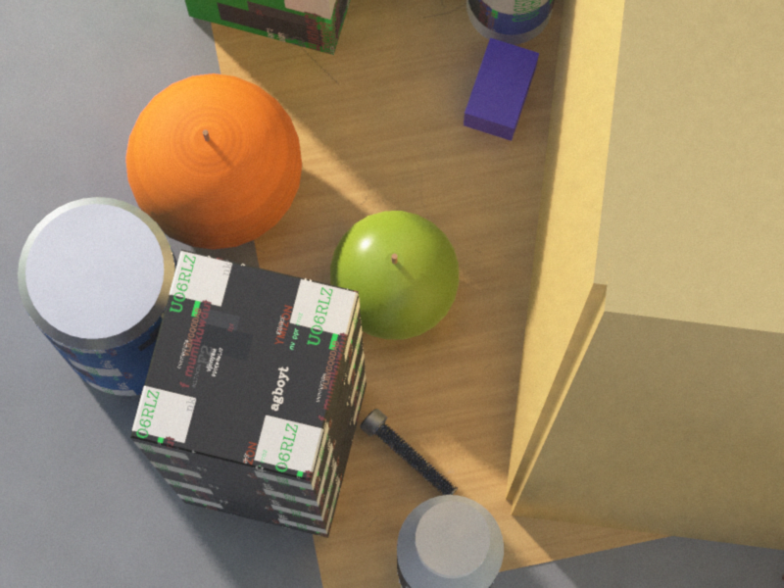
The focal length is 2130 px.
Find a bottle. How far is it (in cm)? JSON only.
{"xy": [449, 545], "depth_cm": 85.1}
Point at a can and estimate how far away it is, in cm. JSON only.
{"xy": [99, 289], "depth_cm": 88.8}
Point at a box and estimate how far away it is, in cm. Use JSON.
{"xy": [254, 392], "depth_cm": 79.2}
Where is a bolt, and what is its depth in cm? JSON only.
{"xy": [405, 451], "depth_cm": 98.6}
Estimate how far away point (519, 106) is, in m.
1.010
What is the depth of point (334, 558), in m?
0.985
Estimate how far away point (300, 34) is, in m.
1.020
